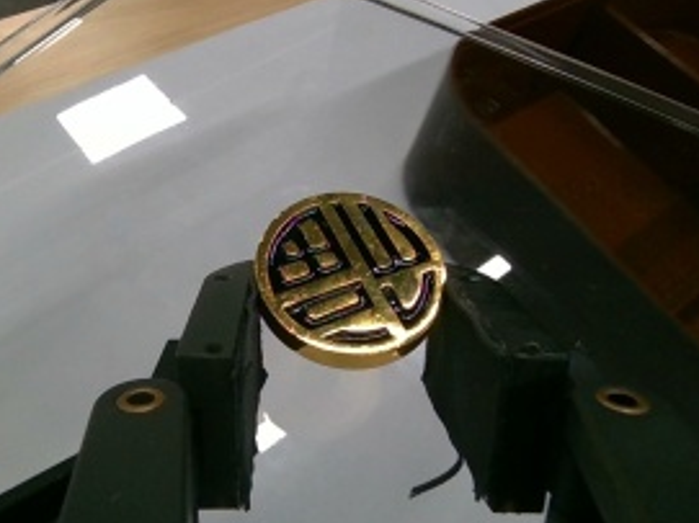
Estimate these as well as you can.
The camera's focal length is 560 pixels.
What is the depth separation between the spot at (261,436) and the spot at (225,124), the farther of the two, in inches? Answer: about 2.7 in
what is the distance from camera to the spot at (509,76) minus the distance to the spot at (189,155)
(Unit: inches) Answer: about 1.6 in
What is the direct line distance between the spot at (171,240) and the spot at (225,124), in inches? Answer: about 2.7 in
What distance is the spot at (171,240) from the camera at, in inches? Answer: about 8.9 in
Find the distance between the spot at (158,150) and the camera. (Unit: inches) Answer: about 9.8 in
Estimate the distance from the camera to the spot at (171,264). (Unit: inches) Answer: about 8.7 in
Roughly how far is the spot at (261,436) from the spot at (509,76) in the actual scene, in inches? Answer: about 8.4 in
